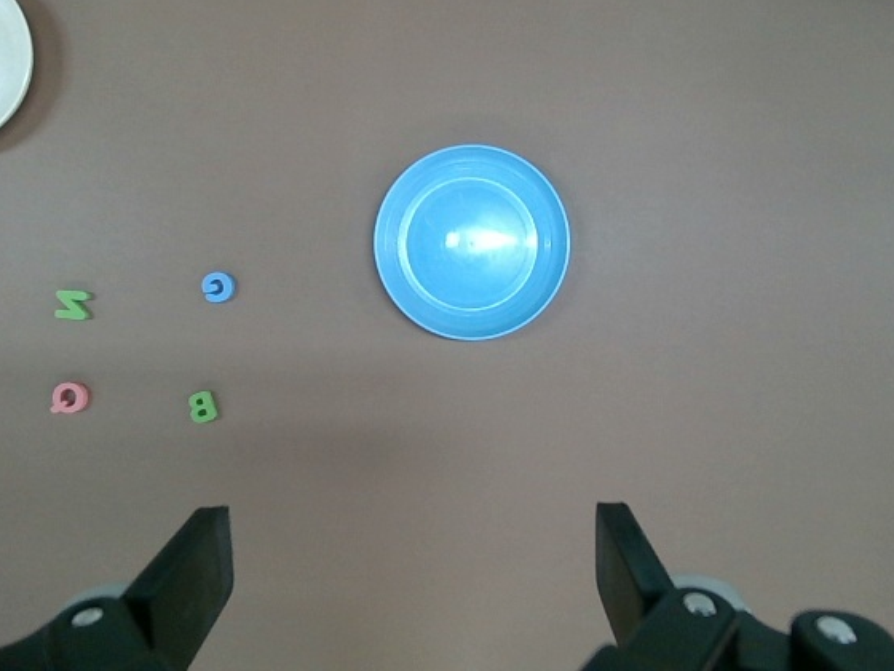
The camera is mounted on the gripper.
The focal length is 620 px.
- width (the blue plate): 0.20 m
